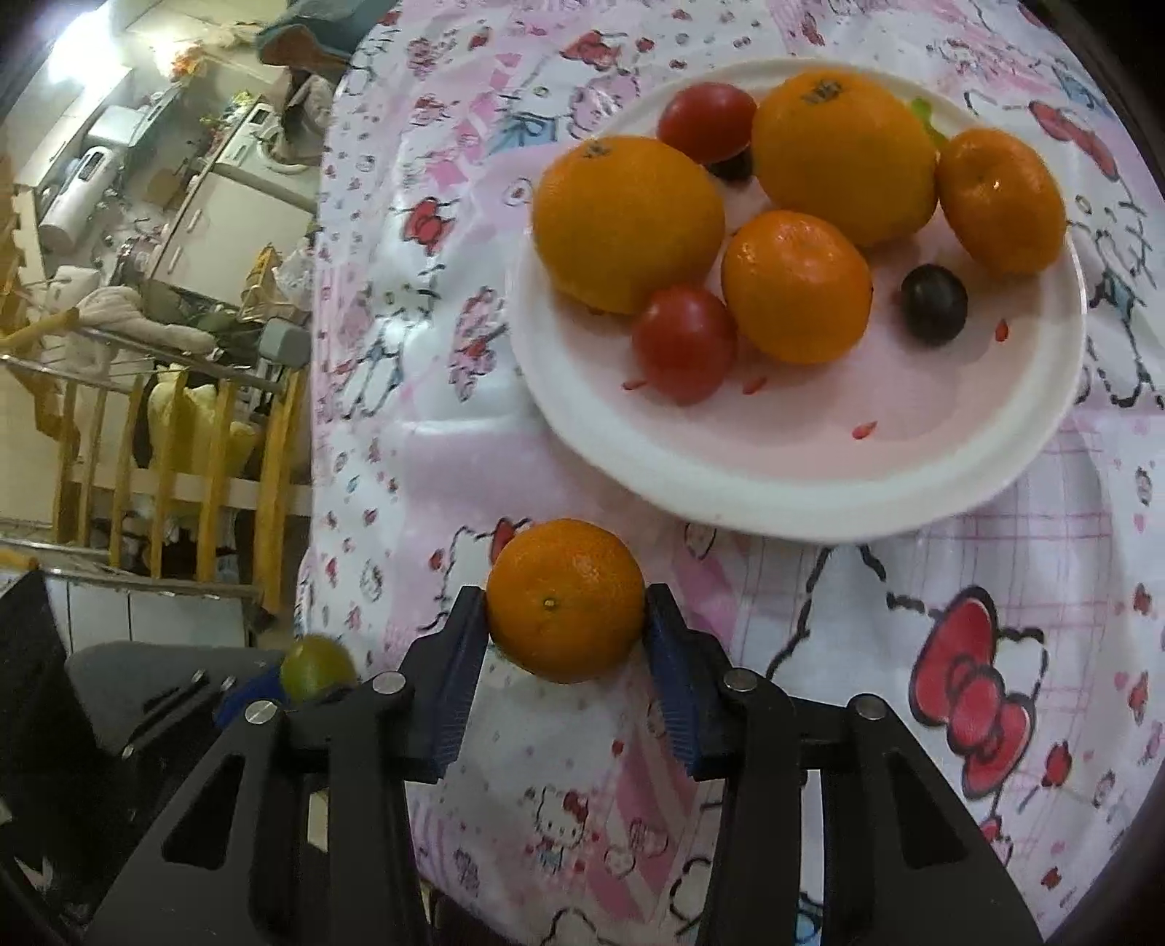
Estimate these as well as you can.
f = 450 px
1. quick one: does the white plate at (774, 455) move right or left to get to the small orange at (564, 589)?
left
2. From what you can see, is the small orange at (564, 589) narrow enough to fit between fingers opened to 90mm?
yes
